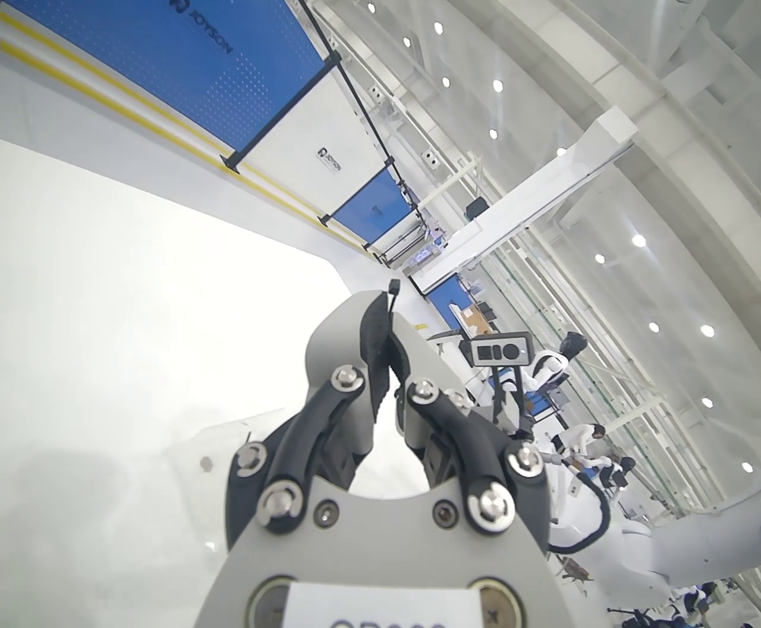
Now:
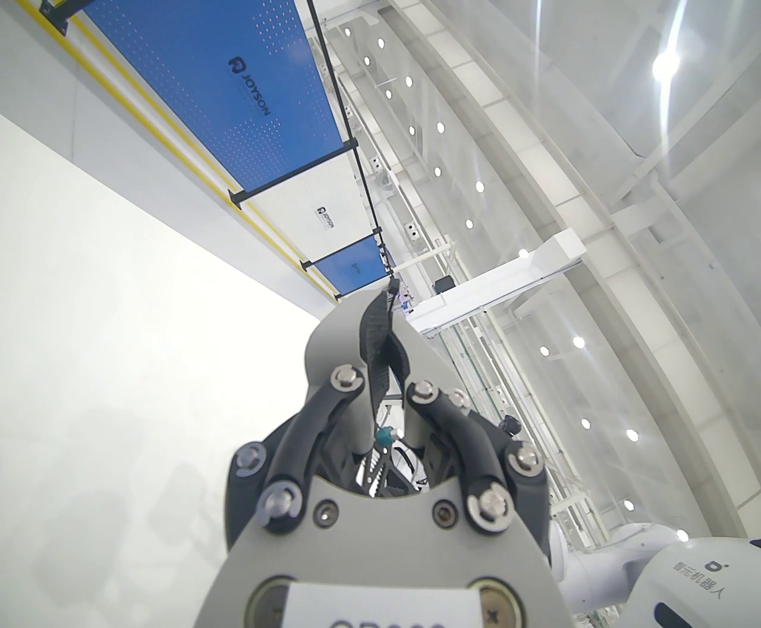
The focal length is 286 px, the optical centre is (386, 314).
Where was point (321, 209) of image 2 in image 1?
[322, 151]
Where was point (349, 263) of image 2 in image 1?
[368, 207]
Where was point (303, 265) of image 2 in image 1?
[322, 220]
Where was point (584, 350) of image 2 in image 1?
[646, 249]
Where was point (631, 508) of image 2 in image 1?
[710, 405]
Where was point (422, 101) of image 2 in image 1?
[410, 3]
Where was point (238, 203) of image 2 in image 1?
[234, 167]
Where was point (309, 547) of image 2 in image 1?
on the gripper
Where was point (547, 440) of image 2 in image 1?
[614, 350]
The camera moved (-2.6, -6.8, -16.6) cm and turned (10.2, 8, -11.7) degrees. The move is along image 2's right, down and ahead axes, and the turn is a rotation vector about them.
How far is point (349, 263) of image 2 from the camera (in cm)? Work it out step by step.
Match in image 1: (368, 207)
Lens distortion: small
Without the rotation = (368, 207) rotated by (-10.2, -8, 11.7) degrees = (346, 255)
Disparity in y = 255 - 263 = -8 px, too small to triangulate
Depth by eye ~ 424.4 cm
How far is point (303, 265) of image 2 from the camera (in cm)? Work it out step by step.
Match in image 1: (322, 220)
Lens distortion: small
Without the rotation = (322, 220) rotated by (-10.2, -8, 11.7) degrees = (298, 256)
Disparity in y = 256 - 265 = -9 px, too small to triangulate
Depth by eye ~ 383.1 cm
